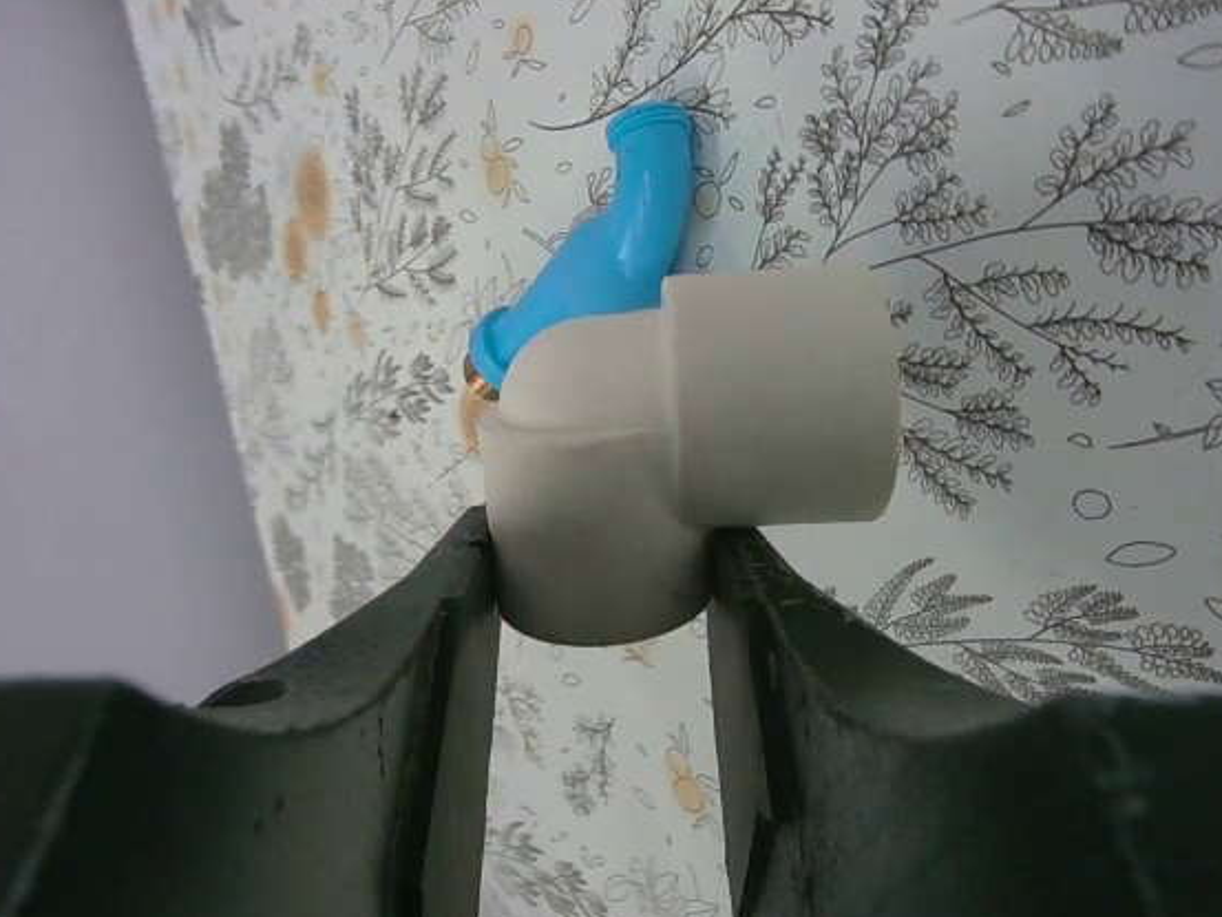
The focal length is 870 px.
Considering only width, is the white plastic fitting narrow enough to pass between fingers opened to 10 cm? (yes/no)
Yes
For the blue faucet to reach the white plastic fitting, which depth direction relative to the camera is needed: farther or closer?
closer
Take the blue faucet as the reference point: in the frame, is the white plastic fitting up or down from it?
down
